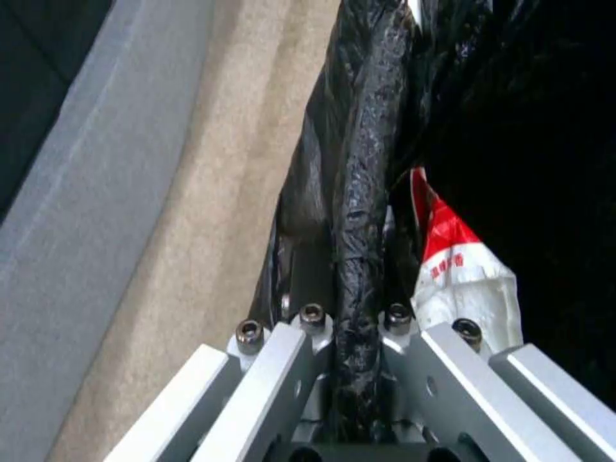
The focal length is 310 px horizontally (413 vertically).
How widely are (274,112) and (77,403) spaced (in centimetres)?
45.8

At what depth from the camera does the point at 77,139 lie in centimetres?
36.1

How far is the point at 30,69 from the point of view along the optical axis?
32.0cm

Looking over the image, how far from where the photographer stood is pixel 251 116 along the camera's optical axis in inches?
22.92

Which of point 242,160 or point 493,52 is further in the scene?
point 242,160

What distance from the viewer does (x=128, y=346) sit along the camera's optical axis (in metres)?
0.459

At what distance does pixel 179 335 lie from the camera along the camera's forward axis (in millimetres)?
456

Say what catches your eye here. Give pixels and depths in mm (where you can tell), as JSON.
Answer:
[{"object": "red-and-white wrapper", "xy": [462, 269], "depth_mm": 231}, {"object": "black plastic bag", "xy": [360, 192]}]

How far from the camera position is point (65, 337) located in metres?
0.395

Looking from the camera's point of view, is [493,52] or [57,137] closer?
[493,52]

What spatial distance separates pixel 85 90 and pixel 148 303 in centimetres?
23.4

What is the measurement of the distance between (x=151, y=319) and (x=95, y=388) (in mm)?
100

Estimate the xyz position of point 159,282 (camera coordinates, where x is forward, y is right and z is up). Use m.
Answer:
(0.488, -0.234, -0.055)

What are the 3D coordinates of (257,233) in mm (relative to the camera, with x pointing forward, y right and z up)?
(498, -82, 2)

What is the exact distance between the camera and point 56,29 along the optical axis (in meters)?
0.338

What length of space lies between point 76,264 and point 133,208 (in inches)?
3.93

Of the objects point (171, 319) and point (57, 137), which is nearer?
point (57, 137)

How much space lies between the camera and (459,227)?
0.232 meters
